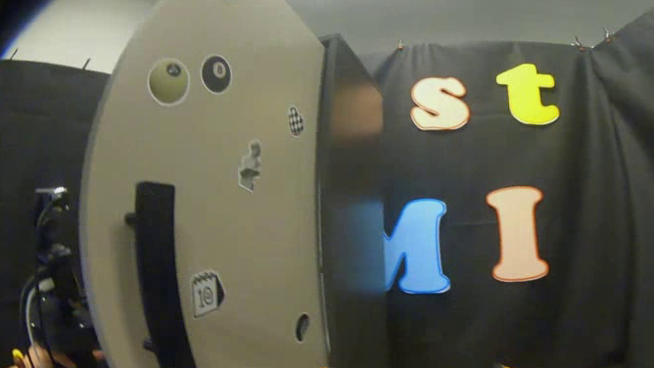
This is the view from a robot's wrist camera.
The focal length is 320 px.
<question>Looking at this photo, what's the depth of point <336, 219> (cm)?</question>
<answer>About 48.1 centimeters.</answer>
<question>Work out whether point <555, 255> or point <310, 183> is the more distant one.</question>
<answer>Point <555, 255>.</answer>
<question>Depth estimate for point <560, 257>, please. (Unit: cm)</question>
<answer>About 68.8 centimeters.</answer>
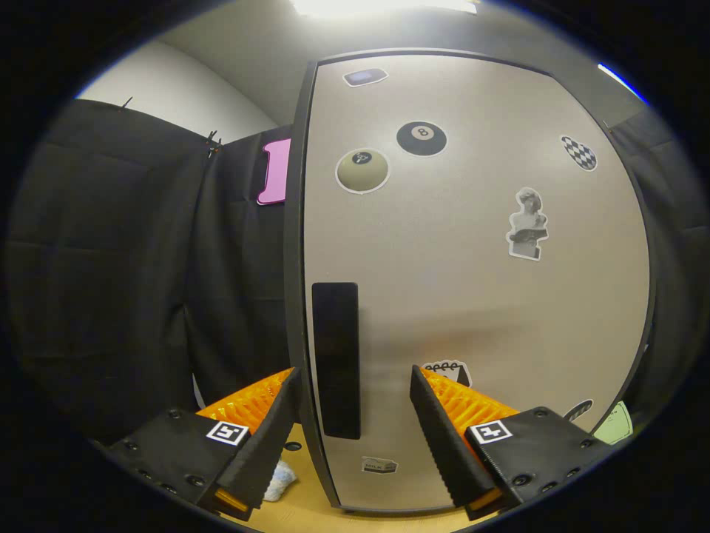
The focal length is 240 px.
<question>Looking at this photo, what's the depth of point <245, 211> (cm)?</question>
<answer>About 77.8 centimeters.</answer>
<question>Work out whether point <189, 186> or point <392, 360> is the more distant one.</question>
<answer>Point <189, 186>.</answer>
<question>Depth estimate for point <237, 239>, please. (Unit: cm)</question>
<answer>About 77.2 centimeters.</answer>
